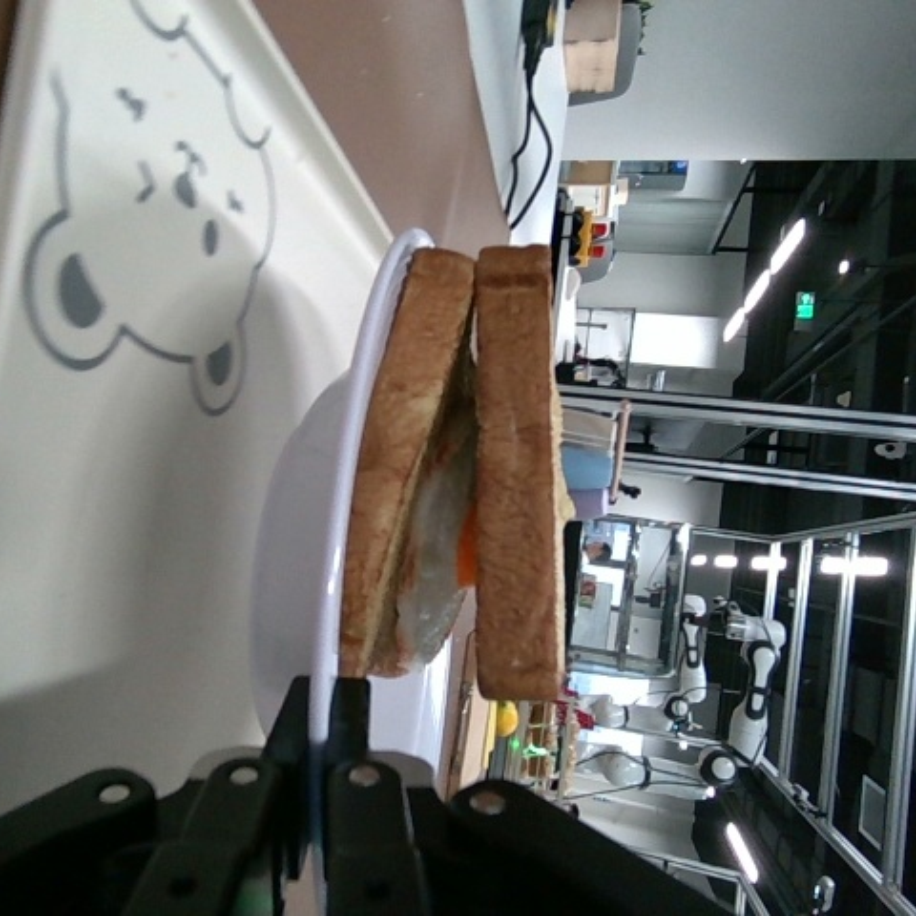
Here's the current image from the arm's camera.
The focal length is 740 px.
* **the slice @ (525, 510) breadth:** 2 cm
* **range to the plate @ (304, 520):** 18 cm
* **the slice @ (525, 510) depth value:** 16 cm
